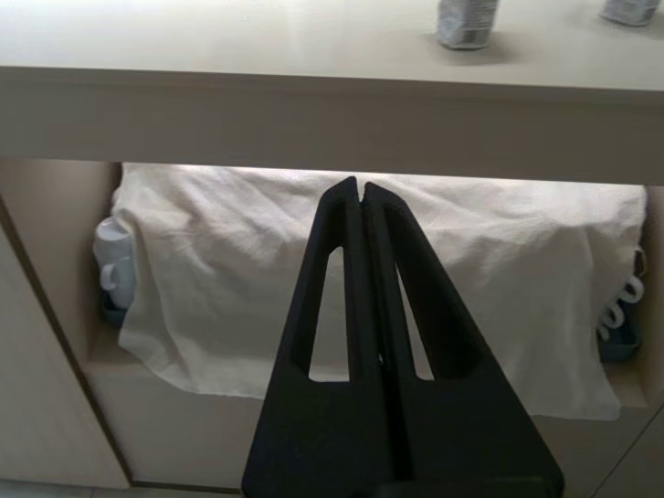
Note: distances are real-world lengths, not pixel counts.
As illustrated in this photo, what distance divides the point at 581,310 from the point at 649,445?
0.287 metres

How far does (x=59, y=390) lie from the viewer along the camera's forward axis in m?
0.877

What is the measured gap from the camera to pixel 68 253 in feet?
2.573

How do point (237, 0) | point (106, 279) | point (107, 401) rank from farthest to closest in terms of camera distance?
point (107, 401), point (106, 279), point (237, 0)

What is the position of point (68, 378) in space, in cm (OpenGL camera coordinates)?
(-38.1, -18.7, -85.4)

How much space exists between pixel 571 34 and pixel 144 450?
91.6 centimetres

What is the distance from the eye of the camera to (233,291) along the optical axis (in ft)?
2.822

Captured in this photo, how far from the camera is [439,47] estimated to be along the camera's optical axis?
0.540 m

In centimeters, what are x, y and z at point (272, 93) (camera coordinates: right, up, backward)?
(-5.2, 13.5, -51.1)

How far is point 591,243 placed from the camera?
798mm

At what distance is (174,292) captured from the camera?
2.809ft

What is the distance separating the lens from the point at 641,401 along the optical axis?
2.833 ft

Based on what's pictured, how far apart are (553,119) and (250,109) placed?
0.263 metres

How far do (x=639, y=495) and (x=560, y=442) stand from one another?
25.2 centimetres

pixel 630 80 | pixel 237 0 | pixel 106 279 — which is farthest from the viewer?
pixel 106 279

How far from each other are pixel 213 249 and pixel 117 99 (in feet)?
1.134

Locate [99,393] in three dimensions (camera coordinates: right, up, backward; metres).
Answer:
(-0.360, -0.222, -0.916)

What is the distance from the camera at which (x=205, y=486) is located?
1134 millimetres

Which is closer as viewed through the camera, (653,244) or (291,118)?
(291,118)

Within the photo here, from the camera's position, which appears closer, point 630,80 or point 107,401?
point 630,80

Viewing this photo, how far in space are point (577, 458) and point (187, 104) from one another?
82.4 cm

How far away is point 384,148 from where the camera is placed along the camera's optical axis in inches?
21.59

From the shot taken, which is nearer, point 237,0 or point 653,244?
point 237,0
